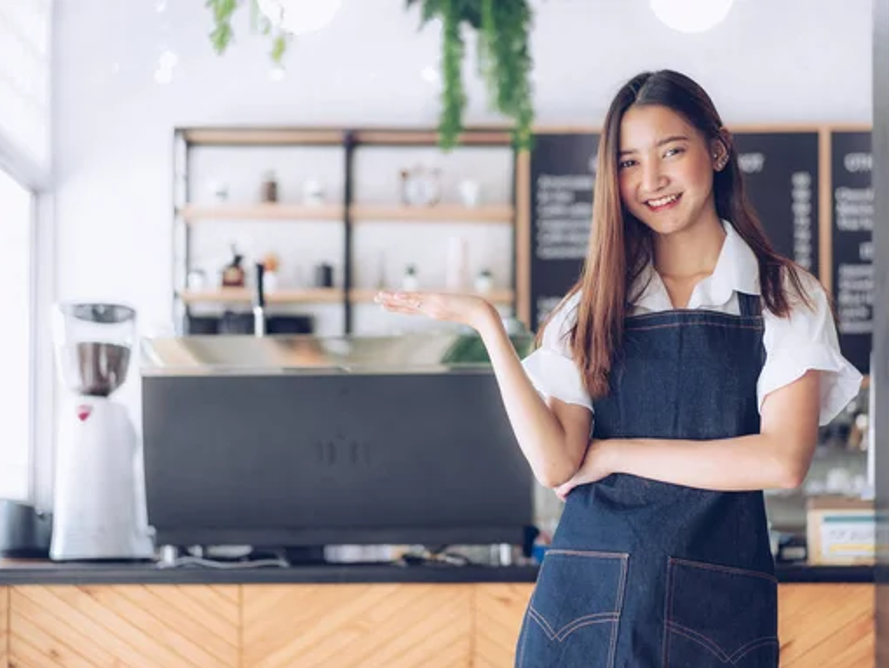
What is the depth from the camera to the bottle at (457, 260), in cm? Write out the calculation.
Edges: (457, 235), (457, 291)
Physical size across the line of sight ≈ 21.3 cm
Size in the image = 291 - 235 = 56 px
Focal length ≈ 1210 px
Distance = focal length * physical size / size in the image = 1210 * 21.3 / 56 = 460.2 cm
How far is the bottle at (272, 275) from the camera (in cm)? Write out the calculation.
Edges: (270, 251), (272, 293)
Physical size across the line of sight ≈ 16.1 cm
Size in the image = sqrt((272 - 270)^2 + (293 - 251)^2) = 42 px
Distance = focal length * physical size / size in the image = 1210 * 16.1 / 42 = 463.8 cm
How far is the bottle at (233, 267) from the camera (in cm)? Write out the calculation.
Edges: (233, 244), (232, 287)
Physical size across the line of sight ≈ 16.7 cm
Size in the image = sqrt((233 - 232)^2 + (287 - 244)^2) = 43 px
Distance = focal length * physical size / size in the image = 1210 * 16.7 / 43 = 469.9 cm
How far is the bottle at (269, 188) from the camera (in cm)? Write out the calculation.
Edges: (269, 169), (269, 203)
Physical size across the line of sight ≈ 13.0 cm
Size in the image = 203 - 169 = 34 px
Distance = focal length * physical size / size in the image = 1210 * 13.0 / 34 = 462.6 cm
